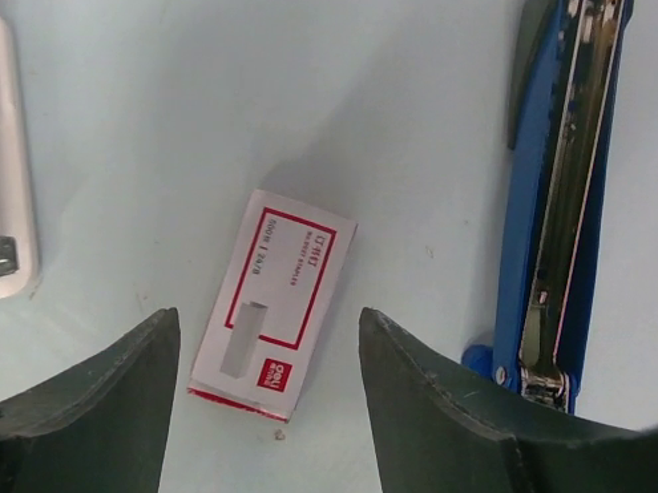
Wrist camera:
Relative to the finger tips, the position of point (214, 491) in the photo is lower.
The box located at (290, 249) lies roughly 3.5 centimetres from the fingertips.
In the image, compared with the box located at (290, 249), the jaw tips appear lower.
